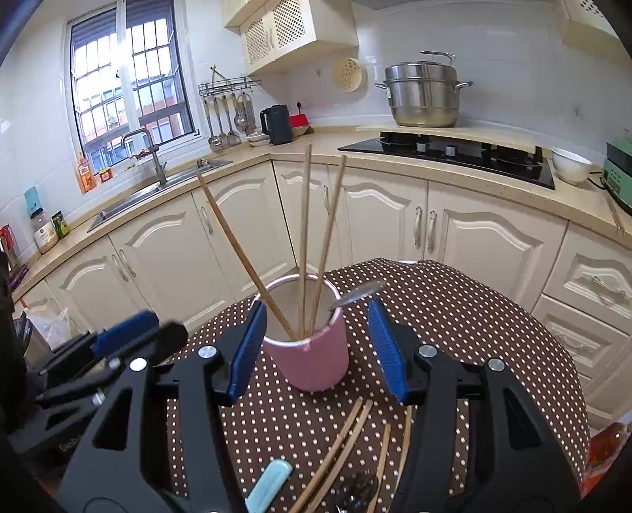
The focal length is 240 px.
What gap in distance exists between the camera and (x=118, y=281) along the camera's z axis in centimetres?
80.1

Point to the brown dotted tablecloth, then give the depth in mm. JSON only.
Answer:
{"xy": [454, 315], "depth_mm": 281}

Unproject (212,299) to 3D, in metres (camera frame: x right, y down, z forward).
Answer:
(-0.554, 0.297, 1.173)

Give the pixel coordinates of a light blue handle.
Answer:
(268, 485)

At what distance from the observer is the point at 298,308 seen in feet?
0.785

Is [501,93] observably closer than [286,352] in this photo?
No

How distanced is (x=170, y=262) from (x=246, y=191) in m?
0.496

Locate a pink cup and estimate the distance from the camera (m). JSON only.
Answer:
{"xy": [311, 355], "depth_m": 0.184}

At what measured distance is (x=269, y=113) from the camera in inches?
47.72

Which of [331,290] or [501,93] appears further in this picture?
[501,93]

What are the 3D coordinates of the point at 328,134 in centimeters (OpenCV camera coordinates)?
(6.5, -67.2, 140.8)

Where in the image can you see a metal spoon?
[357,493]

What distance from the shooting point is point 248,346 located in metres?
0.088

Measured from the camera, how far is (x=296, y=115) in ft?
4.976

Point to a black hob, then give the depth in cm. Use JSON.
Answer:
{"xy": [446, 154], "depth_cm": 61.4}

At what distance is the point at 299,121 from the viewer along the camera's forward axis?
1.518 metres

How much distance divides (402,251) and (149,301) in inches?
44.03

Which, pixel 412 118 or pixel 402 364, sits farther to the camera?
pixel 412 118

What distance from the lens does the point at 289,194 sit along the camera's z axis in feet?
3.894

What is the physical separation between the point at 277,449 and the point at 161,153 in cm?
163.1

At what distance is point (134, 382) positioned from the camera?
0.053 m

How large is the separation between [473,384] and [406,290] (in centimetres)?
29.1
